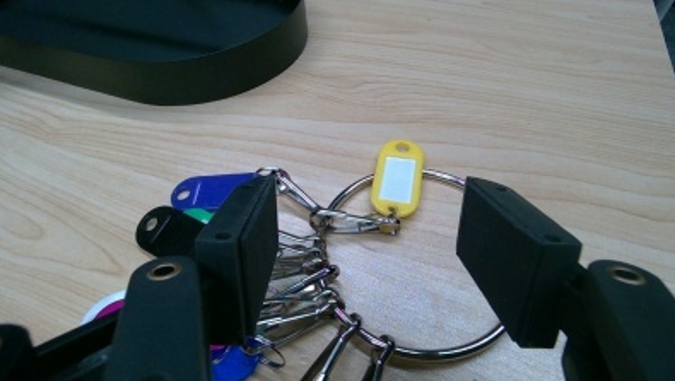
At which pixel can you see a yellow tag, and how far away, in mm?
(399, 180), 170 mm

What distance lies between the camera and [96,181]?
7.40 inches

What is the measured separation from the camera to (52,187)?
0.613 feet

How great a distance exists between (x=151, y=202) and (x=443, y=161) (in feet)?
0.473

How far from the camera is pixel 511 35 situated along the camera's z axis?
0.860ft

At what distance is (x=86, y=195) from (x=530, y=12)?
321 mm

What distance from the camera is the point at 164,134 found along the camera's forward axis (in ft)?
0.685

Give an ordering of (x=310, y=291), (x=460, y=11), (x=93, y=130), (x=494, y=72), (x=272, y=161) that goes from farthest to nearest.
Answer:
(x=460, y=11) > (x=494, y=72) > (x=93, y=130) > (x=272, y=161) > (x=310, y=291)

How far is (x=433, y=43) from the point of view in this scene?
10.18 inches

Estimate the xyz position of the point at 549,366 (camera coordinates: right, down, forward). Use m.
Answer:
(0.071, 0.059, 0.124)

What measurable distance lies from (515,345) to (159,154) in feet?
0.614

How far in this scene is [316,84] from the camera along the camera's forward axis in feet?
0.764

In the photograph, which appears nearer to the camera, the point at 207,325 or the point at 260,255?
the point at 207,325

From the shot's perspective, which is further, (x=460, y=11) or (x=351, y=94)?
(x=460, y=11)

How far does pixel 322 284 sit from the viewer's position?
5.49 inches

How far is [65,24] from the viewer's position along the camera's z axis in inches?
11.70

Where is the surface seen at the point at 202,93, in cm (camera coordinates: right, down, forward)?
(-8.0, -5.8, 22.0)

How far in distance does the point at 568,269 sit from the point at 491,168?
0.391ft
